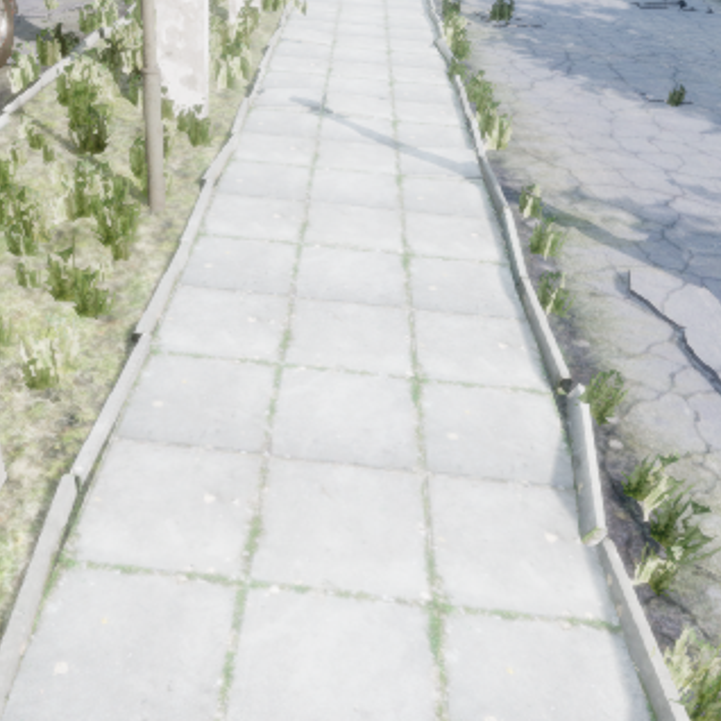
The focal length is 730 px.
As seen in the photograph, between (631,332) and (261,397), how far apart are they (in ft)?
10.7

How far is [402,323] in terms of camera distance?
19.9 feet

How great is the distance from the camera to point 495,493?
14.9 ft

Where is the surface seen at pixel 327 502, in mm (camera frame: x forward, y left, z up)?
(4282, 214, -856)

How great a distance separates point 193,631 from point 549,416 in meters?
2.96

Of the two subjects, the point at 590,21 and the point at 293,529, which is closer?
the point at 293,529

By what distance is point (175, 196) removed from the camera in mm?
7581

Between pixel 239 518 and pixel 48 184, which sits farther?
pixel 48 184

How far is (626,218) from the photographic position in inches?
330

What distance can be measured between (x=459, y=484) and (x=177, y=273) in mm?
3081

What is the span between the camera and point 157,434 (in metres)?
4.56

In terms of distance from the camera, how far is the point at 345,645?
351 centimetres

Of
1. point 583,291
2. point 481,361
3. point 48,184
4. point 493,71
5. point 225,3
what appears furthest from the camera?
point 225,3

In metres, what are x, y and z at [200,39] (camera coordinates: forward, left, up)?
(9.02, 2.01, 3.91)

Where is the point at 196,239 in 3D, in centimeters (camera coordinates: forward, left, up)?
(684, 159, 113)

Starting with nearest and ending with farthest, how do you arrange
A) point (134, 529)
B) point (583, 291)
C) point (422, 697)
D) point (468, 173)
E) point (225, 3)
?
point (422, 697), point (134, 529), point (583, 291), point (468, 173), point (225, 3)

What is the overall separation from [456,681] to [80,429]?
272 centimetres

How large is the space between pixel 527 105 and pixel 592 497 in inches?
340

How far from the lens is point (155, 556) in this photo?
3764 mm

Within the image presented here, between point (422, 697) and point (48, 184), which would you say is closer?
point (422, 697)

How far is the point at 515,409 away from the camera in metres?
5.29

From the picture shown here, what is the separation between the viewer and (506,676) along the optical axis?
3.51 metres

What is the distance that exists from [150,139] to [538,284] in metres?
3.79
